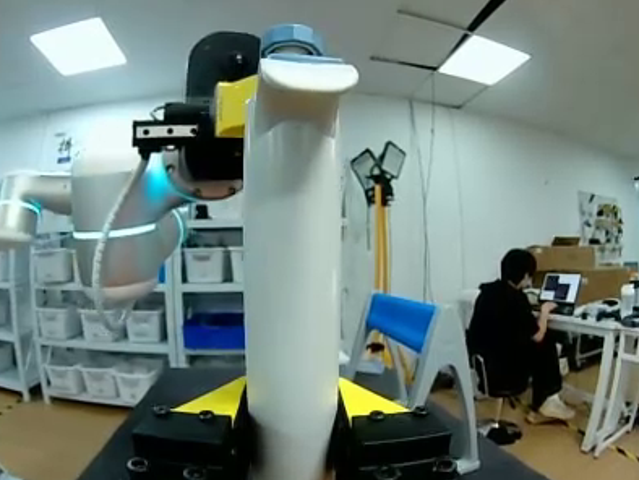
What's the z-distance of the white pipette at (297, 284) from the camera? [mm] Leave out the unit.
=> 79
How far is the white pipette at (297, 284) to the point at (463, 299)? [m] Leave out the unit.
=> 3.010
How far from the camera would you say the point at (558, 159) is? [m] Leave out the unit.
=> 3.384
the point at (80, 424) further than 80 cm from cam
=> Yep
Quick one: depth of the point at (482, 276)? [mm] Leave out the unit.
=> 3038
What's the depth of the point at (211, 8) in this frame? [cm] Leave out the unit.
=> 170.2
